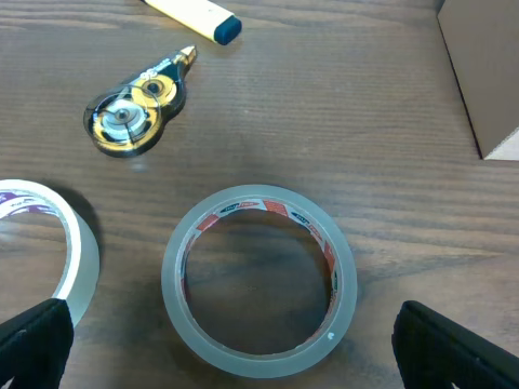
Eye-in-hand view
Right now, the cardboard box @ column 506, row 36 is 21 cm from the gripper tips.
Laterally, the white tape roll @ column 0, row 199 lies away from the gripper tips by 12 cm left.
Ignoring sideways offset, the white tape roll @ column 0, row 199 is ahead of the fingertips along the approach axis by 10 cm.
